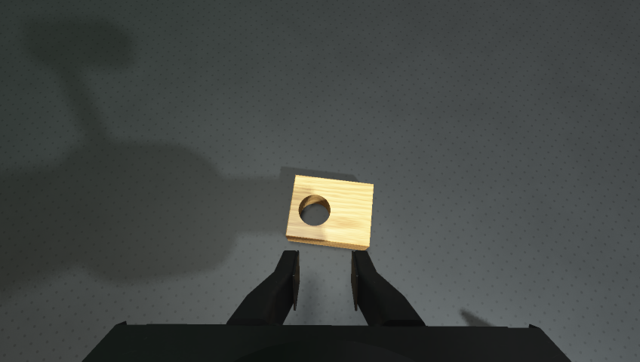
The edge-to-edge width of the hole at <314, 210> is 1.0 inches.
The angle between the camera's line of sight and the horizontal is 70 degrees.
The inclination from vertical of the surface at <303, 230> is 90 degrees.
